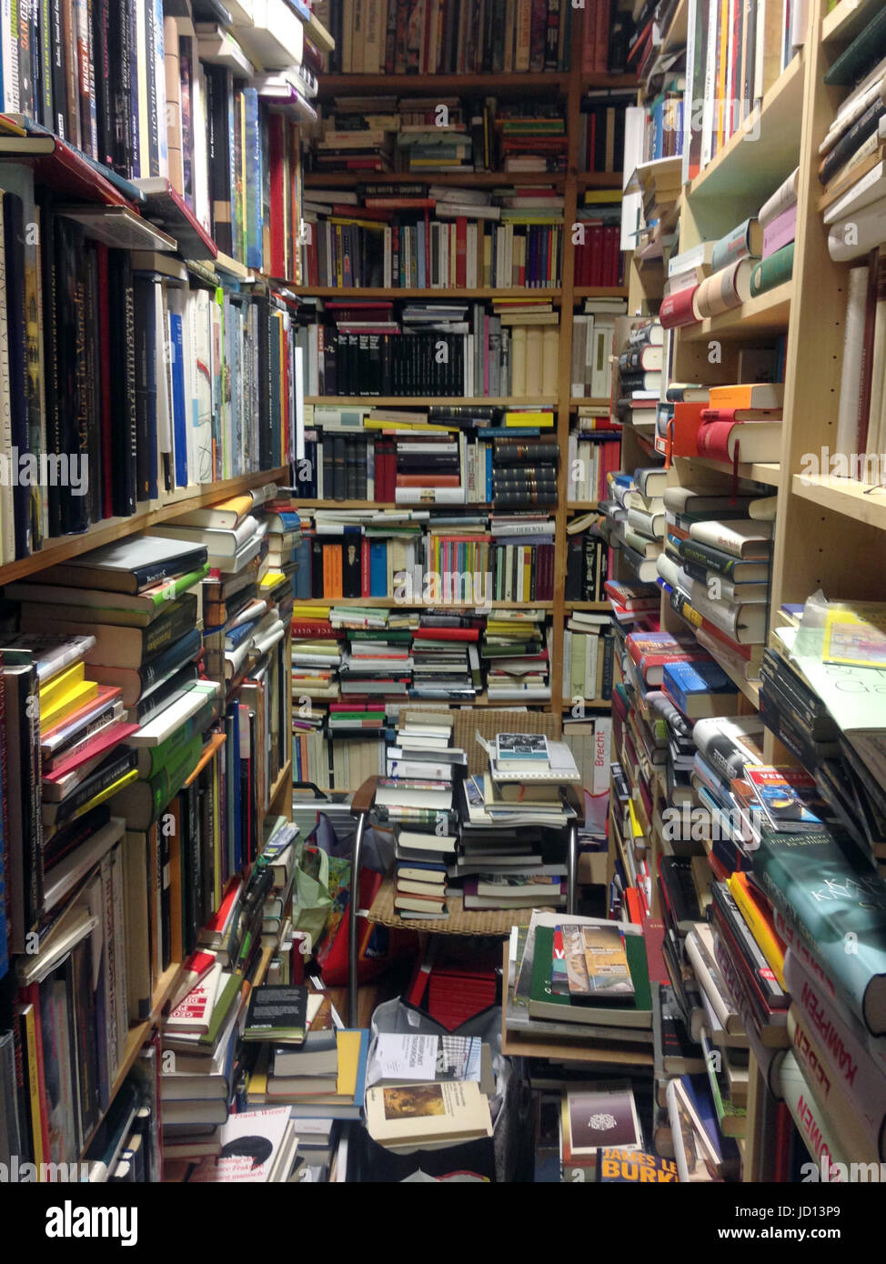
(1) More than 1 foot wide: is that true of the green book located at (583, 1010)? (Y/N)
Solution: N
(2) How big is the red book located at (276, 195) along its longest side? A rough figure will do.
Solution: 1 foot
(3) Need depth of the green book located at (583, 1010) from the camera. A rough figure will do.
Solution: 9 feet
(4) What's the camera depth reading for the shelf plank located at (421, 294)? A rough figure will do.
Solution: 13 feet
